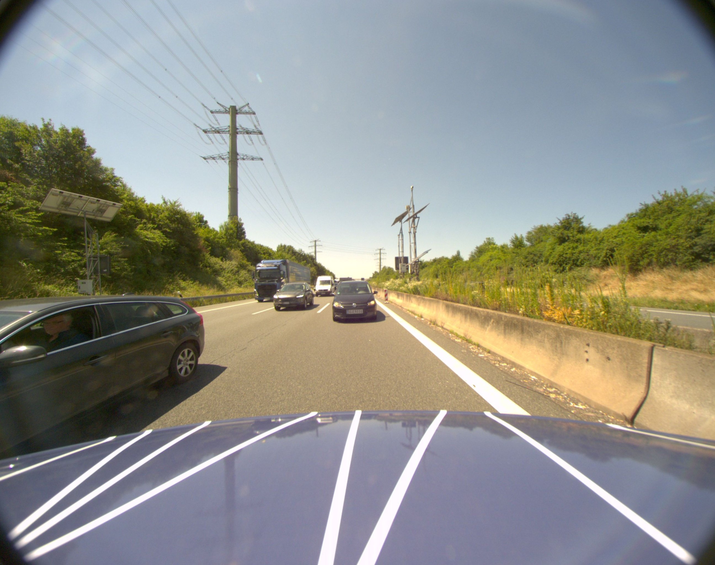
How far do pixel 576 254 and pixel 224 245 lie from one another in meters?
50.4

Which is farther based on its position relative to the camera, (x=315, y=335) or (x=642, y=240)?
(x=642, y=240)

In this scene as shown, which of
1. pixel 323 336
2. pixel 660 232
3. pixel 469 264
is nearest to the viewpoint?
pixel 323 336

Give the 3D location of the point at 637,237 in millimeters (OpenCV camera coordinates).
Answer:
(27618, -4720, 24855)

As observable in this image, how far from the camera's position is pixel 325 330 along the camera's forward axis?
8.96 meters

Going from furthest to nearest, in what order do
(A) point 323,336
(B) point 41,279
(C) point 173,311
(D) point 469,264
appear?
(D) point 469,264
(B) point 41,279
(A) point 323,336
(C) point 173,311

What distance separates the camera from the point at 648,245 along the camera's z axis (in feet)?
79.3

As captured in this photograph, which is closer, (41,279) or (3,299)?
(3,299)

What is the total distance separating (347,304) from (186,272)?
85.9 ft

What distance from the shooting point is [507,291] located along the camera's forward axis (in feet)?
23.1

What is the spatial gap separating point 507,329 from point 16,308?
63.3 feet

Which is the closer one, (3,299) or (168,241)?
(3,299)

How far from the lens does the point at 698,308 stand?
49.4ft

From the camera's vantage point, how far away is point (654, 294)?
20.6m

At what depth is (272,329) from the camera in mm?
9376

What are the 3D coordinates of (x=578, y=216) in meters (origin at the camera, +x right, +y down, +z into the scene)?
(29.06, -9.17, 33.29)

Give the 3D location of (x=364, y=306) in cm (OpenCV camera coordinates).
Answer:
(20, 80, 927)

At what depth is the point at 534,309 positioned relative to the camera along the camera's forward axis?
5.28 m

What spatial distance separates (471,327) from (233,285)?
34.5 meters

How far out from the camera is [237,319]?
1230cm

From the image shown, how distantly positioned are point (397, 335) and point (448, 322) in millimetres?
1573

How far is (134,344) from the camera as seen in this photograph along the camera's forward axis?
323 cm

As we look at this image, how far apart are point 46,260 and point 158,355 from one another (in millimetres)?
19630
